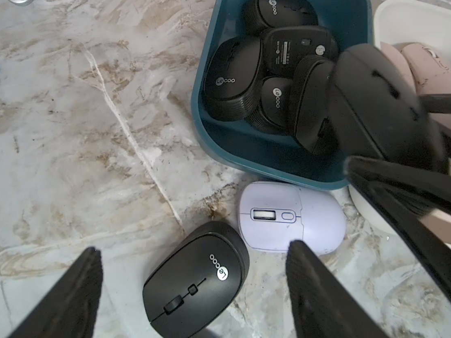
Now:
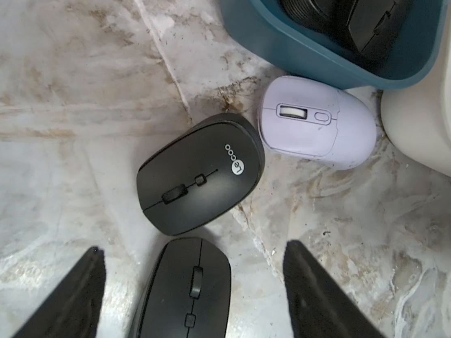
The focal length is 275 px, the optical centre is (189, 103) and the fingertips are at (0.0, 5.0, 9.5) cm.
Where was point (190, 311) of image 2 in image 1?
out of view
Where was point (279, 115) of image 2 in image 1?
[253, 219]
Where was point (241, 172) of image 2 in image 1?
[226, 277]
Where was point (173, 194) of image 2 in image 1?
[172, 305]
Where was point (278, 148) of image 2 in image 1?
[257, 247]
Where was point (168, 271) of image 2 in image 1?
out of view
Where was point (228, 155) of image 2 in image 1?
[213, 264]
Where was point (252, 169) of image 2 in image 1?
[235, 273]
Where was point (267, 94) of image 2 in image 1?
[241, 201]
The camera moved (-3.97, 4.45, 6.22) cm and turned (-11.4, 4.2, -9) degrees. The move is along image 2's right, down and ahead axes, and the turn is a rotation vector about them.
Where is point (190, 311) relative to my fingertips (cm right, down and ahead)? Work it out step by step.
Same point in image 1: out of view, so can't triangulate
Depth by eye ≈ 17.2 cm
Right of the camera ≈ 0.0 cm
Down from the camera ≈ 12.2 cm
Offset = (right, down, depth) - fingertips = (0.0, 12.2, 17.2) - (0.0, 5.0, 9.5) = (0.0, 7.2, 7.7) cm
Would closing now pinch that exact spot? no
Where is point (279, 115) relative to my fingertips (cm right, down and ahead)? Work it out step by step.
Same point in image 1: (253, 219)
Lens distortion: small
Corrected for the turn = (253, 219) rotated by (11.4, -4.2, 9) degrees = (215, 164)
Parallax in x = 215 - 279 = -64 px
Pixels from centre = 215 - 189 = 26 px
Depth = (focal length · move right - pixels from centre · move ahead) / parallax = (275 · (-3.97) - 26 · 6.22) / (-64) = (-1091.75 - 161.72) / (-64) = -1253.47 / (-64) = 19.6 cm
Right of the camera = (x - centre x) · depth / focal length = (279 - 189) · 19.6 / 275 = 6.4 cm
Down from the camera = (y - centre y) · depth / focal length = (115 - 103) · 19.6 / 275 = 0.9 cm
Offset = (right, down, depth) - fingertips = (6.4, 0.9, 19.6) - (0.0, 5.0, 9.5) = (6.4, -4.1, 10.1) cm
Would closing now pinch that exact spot? no
